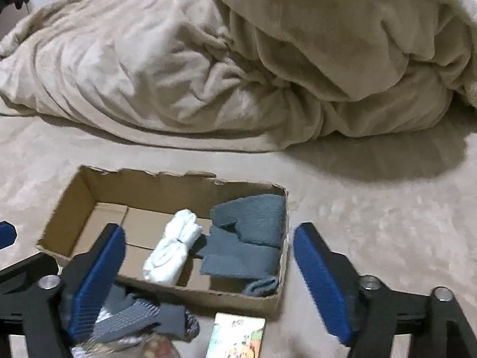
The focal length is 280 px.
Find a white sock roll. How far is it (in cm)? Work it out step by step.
Location: (175, 251)
Edges: (159, 241), (188, 256)
Size in the image = √((188 - 159)² + (256 - 241)²) = 33 px
True size ≈ 3.4 cm
Distance = focal length · true size / size in the image = 280 · 3.4 / 33 = 28.8 cm
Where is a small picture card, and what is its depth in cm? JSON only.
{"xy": [234, 348], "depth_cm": 19.6}
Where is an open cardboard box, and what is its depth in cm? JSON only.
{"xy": [65, 213], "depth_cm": 29.6}
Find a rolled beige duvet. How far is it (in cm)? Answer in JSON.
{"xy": [259, 37], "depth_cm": 34.0}
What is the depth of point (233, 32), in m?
0.38
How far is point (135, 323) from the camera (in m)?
0.21
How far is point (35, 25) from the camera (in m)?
0.68
